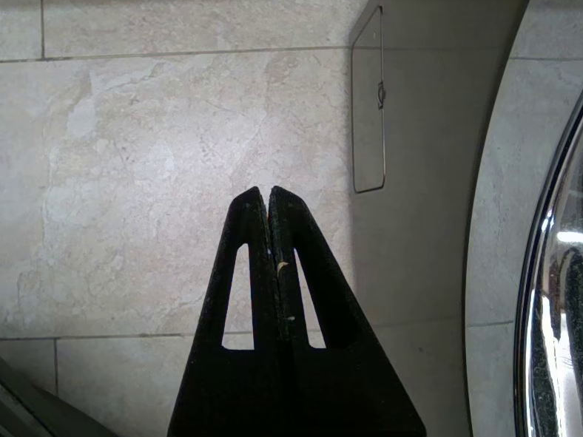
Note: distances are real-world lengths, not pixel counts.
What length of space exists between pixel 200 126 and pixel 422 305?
1.083 feet

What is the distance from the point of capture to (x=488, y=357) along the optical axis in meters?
0.263

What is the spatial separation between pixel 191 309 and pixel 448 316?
0.334 meters

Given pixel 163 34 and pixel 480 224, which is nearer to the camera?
pixel 480 224

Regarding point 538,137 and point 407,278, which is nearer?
point 538,137

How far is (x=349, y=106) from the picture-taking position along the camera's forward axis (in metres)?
0.577

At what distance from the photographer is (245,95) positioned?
0.564 m

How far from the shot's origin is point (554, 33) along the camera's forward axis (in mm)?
205

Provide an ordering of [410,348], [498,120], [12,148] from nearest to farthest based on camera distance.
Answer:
[498,120] → [410,348] → [12,148]

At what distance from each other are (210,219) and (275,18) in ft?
0.817

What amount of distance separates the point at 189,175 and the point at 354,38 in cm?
23.6

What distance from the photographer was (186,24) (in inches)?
21.84

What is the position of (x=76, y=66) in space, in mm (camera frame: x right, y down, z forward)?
(-254, -181, 540)

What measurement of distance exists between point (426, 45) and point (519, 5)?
0.110 metres

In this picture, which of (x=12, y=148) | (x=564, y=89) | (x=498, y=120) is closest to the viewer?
(x=564, y=89)

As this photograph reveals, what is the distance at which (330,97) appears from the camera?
0.574 meters

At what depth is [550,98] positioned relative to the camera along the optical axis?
0.209m

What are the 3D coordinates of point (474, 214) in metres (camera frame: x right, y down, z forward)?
(0.097, -0.002, 0.273)

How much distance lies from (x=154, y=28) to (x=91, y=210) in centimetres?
22.7

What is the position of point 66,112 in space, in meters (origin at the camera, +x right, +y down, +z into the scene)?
(-0.266, -0.126, 0.539)

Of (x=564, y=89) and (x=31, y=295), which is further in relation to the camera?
(x=31, y=295)

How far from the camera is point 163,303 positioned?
21.85 inches

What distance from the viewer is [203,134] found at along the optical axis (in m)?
0.558
